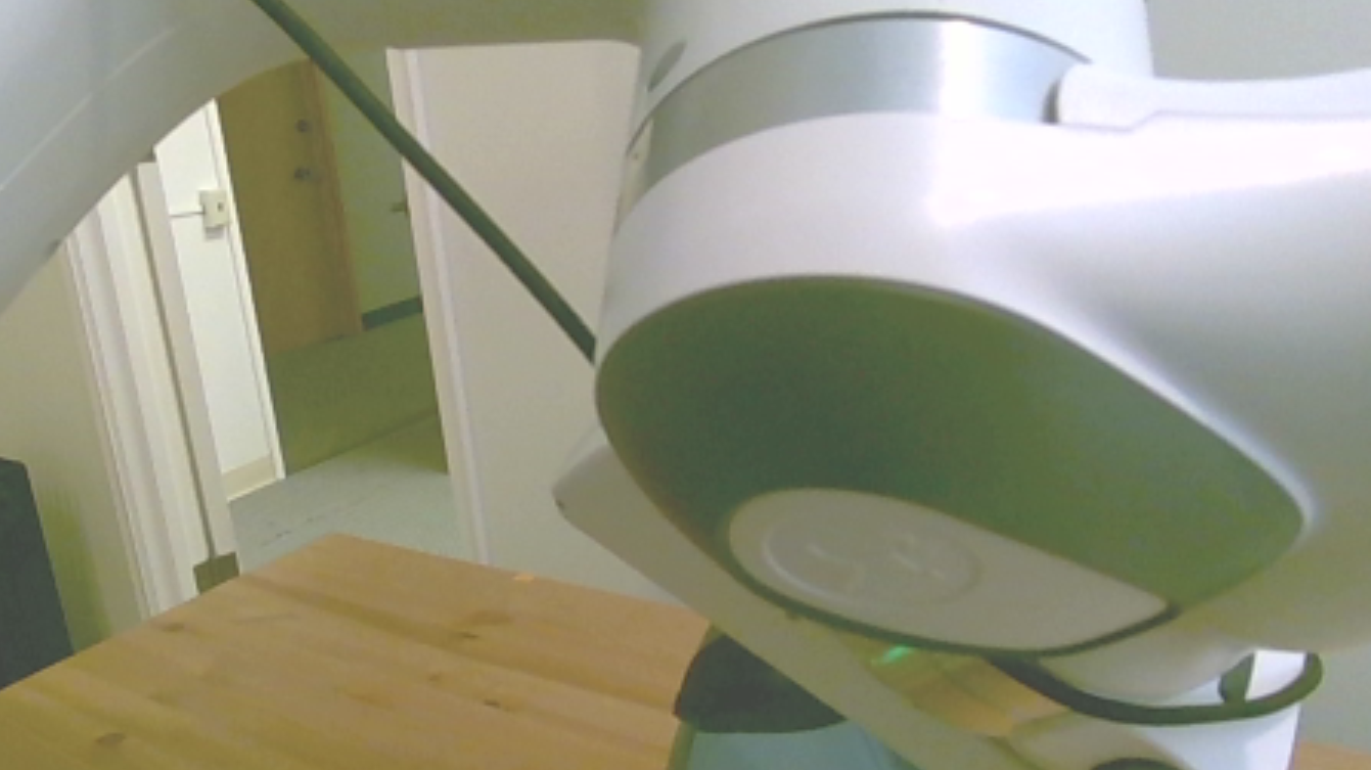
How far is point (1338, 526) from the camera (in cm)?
18.4
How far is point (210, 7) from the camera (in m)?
0.257
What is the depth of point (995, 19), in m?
0.180
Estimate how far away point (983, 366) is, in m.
0.160
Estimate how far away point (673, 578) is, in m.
0.362
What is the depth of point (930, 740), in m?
0.353
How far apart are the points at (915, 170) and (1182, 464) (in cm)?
5.6
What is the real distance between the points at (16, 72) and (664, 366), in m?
0.138
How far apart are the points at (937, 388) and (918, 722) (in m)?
0.220
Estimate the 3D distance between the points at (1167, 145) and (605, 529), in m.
0.218
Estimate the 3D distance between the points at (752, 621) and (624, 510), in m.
0.052
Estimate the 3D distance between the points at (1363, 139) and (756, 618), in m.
0.220
